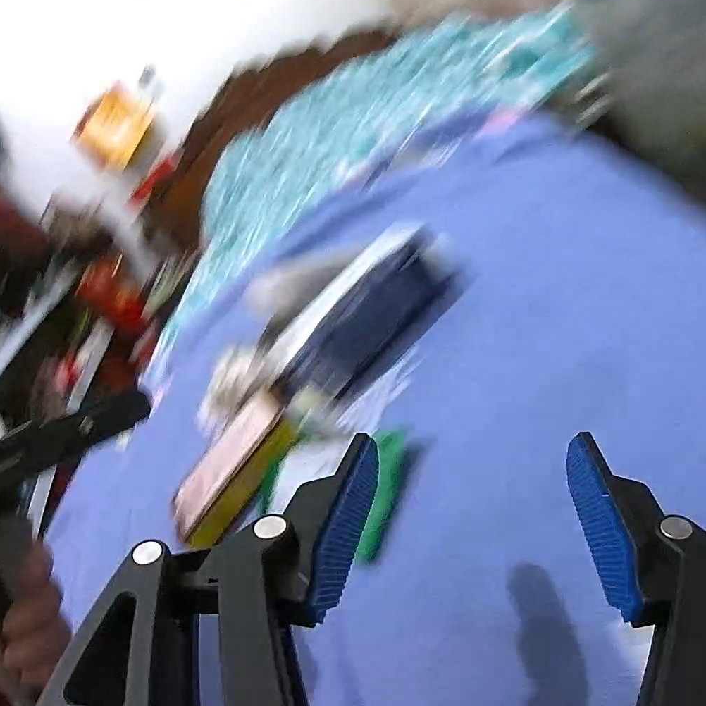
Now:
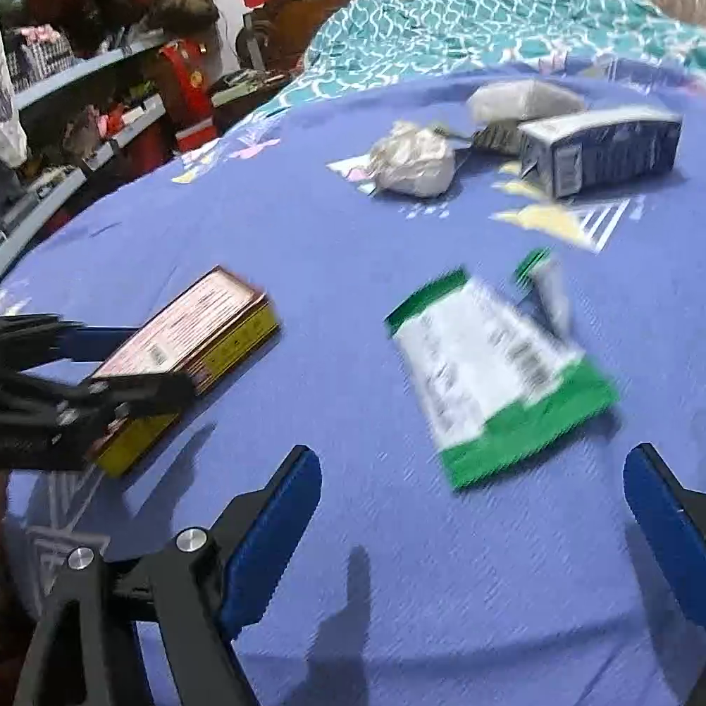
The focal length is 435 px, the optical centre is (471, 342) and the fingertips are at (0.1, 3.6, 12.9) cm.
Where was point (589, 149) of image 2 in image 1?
[333, 339]
